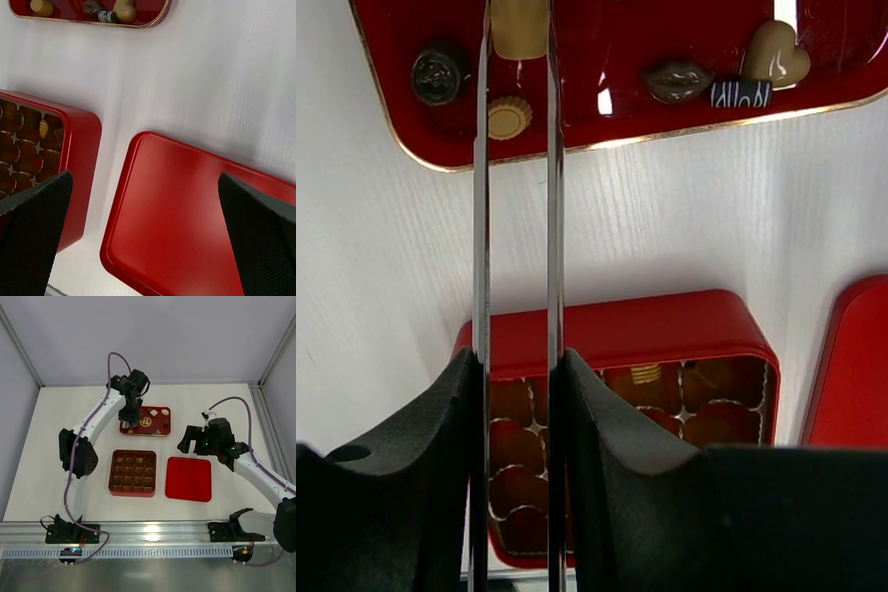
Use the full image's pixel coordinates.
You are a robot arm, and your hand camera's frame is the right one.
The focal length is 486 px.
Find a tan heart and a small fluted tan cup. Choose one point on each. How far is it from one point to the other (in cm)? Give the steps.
Tan heart: pixel (775, 53), depth: about 20.9 cm
Small fluted tan cup: pixel (510, 117), depth: about 22.6 cm
Gap in the image plane: about 11.9 cm
Depth gap = 22.6 - 20.9 = 1.7 cm
Distance = sqrt(gap in the image plane^2 + depth gap^2) = sqrt(11.9^2 + 1.7^2) = 12.0 cm
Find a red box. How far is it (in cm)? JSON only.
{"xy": [613, 327], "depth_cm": 27.1}
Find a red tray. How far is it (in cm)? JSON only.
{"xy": [626, 32], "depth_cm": 21.9}
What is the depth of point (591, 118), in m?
0.24
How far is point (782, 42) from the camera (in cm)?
20.8
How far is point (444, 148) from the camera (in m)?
0.24
